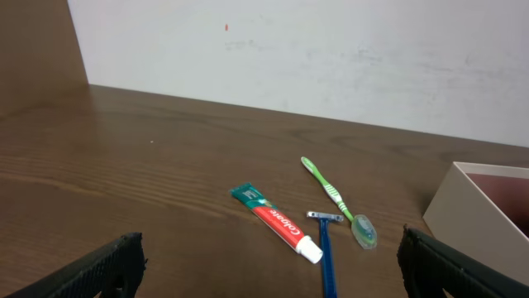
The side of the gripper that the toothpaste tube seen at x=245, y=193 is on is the left.
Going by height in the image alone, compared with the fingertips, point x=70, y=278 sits lower.
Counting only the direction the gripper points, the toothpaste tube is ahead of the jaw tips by 22.2 cm.
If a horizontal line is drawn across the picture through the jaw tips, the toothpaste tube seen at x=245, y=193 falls above it.
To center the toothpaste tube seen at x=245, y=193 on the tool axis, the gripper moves 2.9 cm to the left and 13.5 cm down.
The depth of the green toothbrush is 30.9 cm.
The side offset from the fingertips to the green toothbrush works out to 11.0 cm to the right.
